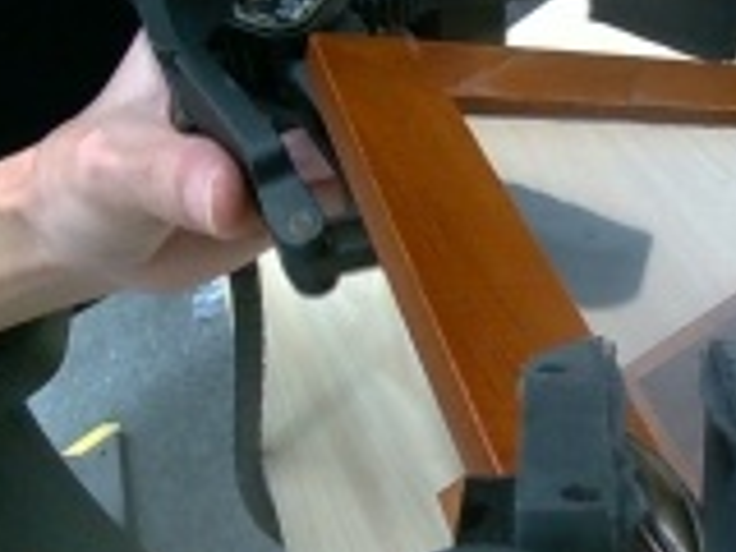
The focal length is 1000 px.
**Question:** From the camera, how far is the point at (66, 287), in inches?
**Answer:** Approx. 13.7 inches.

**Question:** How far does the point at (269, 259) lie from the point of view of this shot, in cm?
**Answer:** Approx. 52.7 centimeters.

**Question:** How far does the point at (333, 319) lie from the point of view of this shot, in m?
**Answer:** Approx. 0.469 meters.

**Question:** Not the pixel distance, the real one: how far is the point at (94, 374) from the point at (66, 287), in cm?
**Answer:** Approx. 170.2 centimeters.

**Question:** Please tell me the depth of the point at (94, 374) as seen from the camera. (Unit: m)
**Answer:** Approx. 1.990 meters.

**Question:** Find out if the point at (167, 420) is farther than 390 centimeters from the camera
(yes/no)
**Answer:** No.

